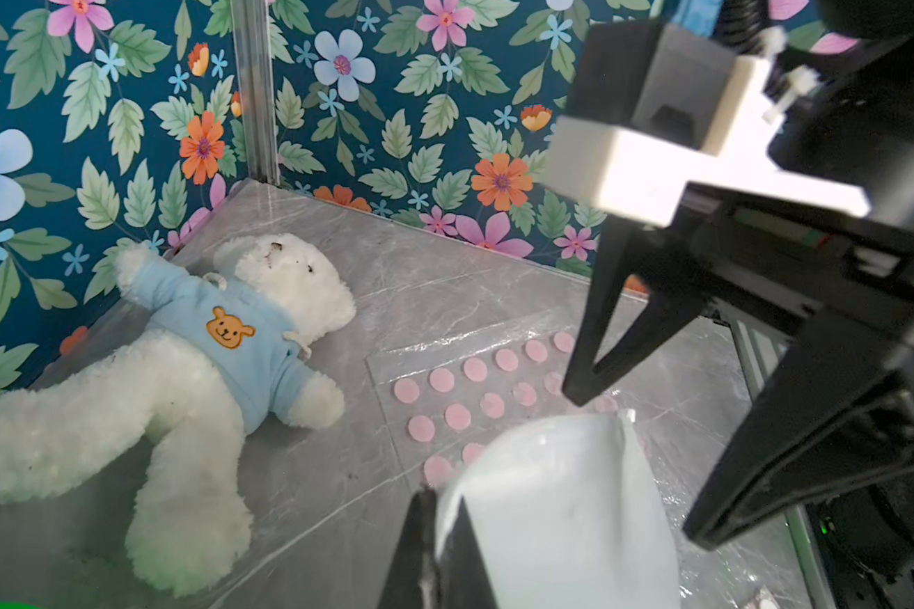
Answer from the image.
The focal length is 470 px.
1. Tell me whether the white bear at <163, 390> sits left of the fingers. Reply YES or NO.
YES
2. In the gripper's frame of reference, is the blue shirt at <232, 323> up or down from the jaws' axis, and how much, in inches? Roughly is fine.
6 in down
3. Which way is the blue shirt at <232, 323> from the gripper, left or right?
left
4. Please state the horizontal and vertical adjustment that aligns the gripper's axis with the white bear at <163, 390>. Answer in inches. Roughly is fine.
8 in left and 6 in down
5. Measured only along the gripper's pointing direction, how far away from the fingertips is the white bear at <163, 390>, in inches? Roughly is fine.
8 in
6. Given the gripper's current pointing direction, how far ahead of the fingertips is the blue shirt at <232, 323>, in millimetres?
269 mm
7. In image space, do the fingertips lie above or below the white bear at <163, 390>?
below
